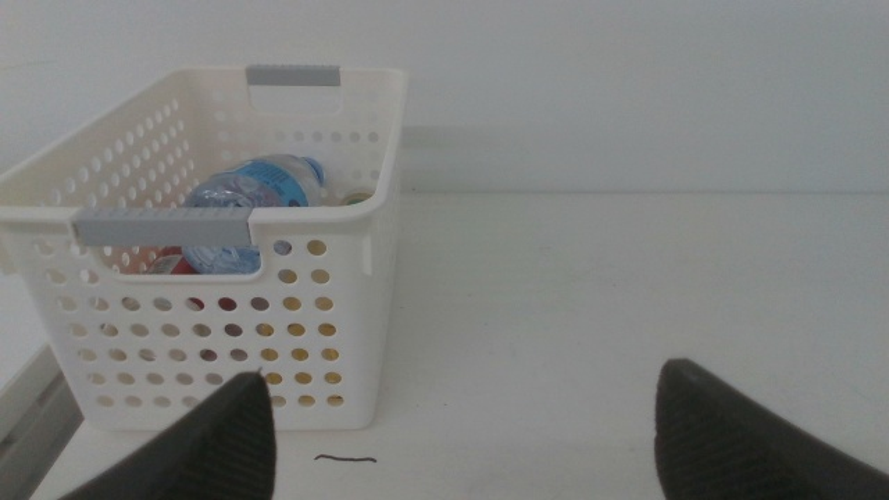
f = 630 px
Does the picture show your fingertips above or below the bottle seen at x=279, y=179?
Below.
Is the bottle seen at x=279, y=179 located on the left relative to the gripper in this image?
Yes.
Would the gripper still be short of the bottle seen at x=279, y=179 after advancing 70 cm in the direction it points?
No.
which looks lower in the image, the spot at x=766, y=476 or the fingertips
The spot at x=766, y=476.
